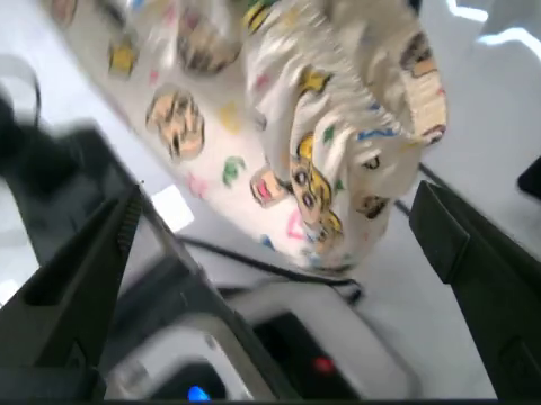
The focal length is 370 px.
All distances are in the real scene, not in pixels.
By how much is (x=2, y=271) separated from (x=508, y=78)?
6.227 feet

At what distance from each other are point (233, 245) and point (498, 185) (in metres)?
0.82

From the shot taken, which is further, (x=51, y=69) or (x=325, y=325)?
(x=51, y=69)

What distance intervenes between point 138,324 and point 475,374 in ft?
2.87

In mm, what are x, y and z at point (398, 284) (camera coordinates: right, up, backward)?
(357, -229, -1036)

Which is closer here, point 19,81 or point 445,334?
point 445,334

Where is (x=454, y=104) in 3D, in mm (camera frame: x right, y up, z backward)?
(628, 338, -1270)

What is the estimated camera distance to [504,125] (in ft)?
3.90

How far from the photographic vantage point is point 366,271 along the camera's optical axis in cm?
105.8

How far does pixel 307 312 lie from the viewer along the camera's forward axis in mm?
807

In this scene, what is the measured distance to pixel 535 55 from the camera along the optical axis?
1.28m

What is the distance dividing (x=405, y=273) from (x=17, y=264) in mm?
1300

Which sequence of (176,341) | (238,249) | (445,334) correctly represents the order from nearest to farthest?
(176,341) → (445,334) → (238,249)

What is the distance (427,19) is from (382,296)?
3.714 ft

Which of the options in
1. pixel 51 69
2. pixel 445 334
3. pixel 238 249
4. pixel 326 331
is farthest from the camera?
pixel 51 69

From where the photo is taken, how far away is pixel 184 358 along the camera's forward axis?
0.34m

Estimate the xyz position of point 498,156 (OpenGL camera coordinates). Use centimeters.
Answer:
(69.7, 14.0, -114.3)

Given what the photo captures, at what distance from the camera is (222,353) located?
32.8 centimetres

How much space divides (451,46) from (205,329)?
144.0 centimetres

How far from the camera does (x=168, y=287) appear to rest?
1.247 feet

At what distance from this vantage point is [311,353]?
0.76m

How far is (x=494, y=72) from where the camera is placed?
128.8 cm

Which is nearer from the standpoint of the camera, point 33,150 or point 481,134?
point 33,150
